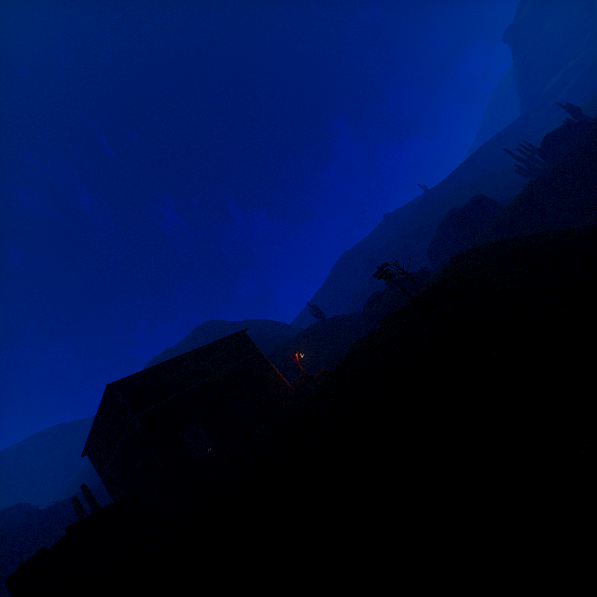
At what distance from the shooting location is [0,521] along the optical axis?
40938 mm

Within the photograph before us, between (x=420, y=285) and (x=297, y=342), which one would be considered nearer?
(x=420, y=285)

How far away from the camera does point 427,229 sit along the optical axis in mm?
64125

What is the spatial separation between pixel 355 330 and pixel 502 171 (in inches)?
1993

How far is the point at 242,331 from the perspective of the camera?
76.4 ft

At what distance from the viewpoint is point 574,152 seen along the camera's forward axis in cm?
3083

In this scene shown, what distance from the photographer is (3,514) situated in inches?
1703

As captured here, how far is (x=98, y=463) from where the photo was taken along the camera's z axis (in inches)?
738

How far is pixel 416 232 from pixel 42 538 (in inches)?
2948

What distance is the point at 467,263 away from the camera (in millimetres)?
17078

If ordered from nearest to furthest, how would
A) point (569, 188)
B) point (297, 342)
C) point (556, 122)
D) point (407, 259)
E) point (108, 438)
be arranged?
point (108, 438)
point (569, 188)
point (297, 342)
point (407, 259)
point (556, 122)

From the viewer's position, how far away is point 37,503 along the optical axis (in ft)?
215

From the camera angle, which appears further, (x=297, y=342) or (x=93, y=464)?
(x=297, y=342)

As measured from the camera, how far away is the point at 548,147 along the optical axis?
121ft

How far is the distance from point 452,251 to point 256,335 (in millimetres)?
36078

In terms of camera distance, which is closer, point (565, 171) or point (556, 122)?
point (565, 171)

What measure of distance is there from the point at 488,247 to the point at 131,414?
22.6m

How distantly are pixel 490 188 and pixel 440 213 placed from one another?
31.7 feet

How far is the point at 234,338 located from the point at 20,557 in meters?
32.5

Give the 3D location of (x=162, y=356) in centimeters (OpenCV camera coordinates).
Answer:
(-2964, 1273, 6519)

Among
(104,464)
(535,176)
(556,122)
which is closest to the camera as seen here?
(104,464)

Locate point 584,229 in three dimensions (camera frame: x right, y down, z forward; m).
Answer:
(15.40, -3.74, 16.08)

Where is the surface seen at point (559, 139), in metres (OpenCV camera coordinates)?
(31.53, -19.23, 36.09)
